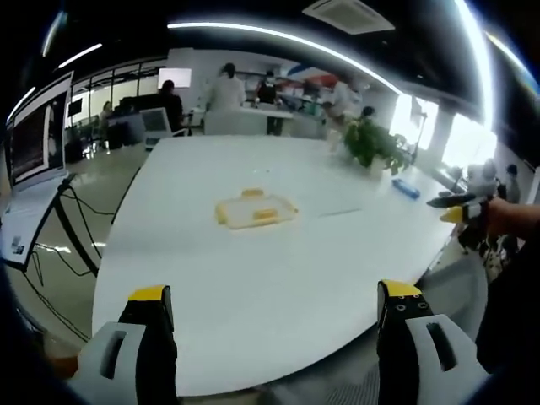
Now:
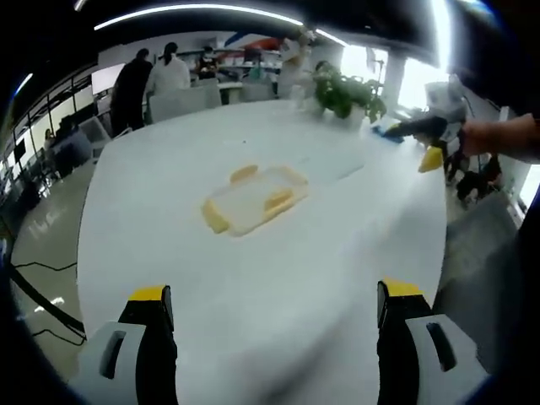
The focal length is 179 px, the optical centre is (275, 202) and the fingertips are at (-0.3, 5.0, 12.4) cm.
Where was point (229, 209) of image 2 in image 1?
[232, 212]
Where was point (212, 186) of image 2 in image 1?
[227, 194]
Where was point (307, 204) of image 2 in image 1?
[289, 226]
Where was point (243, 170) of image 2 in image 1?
[252, 190]
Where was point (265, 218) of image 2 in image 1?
[252, 224]
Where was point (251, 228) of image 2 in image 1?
[241, 227]
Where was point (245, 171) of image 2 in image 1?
[253, 192]
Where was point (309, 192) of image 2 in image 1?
[295, 218]
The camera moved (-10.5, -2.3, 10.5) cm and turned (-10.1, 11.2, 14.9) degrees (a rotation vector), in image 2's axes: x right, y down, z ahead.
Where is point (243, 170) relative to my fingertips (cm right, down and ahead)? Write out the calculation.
In image 1: (252, 190)
Lens distortion: small
With the camera's turn undone = (252, 190) rotated by (10.1, -11.2, -14.9) degrees = (207, 168)
Shift in x = 207 − 243 = -36 px
Pixels from centre = 207 − 275 = -68 px
Depth = (focal length × move right − pixels from centre × move ahead) / shift = (179 × (-10.5) − (-68) × 10.5) / (-36) = (-1879.5 − (-714)) / (-36) = -1165.5 / (-36) = 32.4 cm
Right of the camera ≈ -5.9 cm
Down from the camera ≈ -6.0 cm
Offset = (right, down, depth) − fingertips = (-5.9, -6.0, 32.4) − (-0.3, 5.0, 12.4) = (-5.6, -11.0, 20.0) cm
Between the fingers? no
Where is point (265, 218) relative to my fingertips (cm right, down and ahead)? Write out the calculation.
In image 1: (252, 224)
Lens distortion: small
With the camera's turn undone = (252, 224) rotated by (10.1, -11.2, -14.9) degrees = (218, 203)
Shift in x = 218 − 265 = -47 px
Pixels from centre = 218 − 275 = -57 px
Depth = (focal length × move right − pixels from centre × move ahead) / shift = (179 × (-10.5) − (-57) × 10.5) / (-47) = (-1879.5 − (-598.5)) / (-47) = -1281 / (-47) = 27.3 cm
Right of the camera = (x − centre x) × depth / focal length = (265 − 275) × 27.3 / 179 = -1.5 cm
Down from the camera = (y − centre y) × depth / focal length = (218 − 202) × 27.3 / 179 = 2.4 cm
Offset = (right, down, depth) − fingertips = (-1.5, 2.4, 27.3) − (-0.3, 5.0, 12.4) = (-1.2, -2.6, 14.9) cm
Between the fingers? no
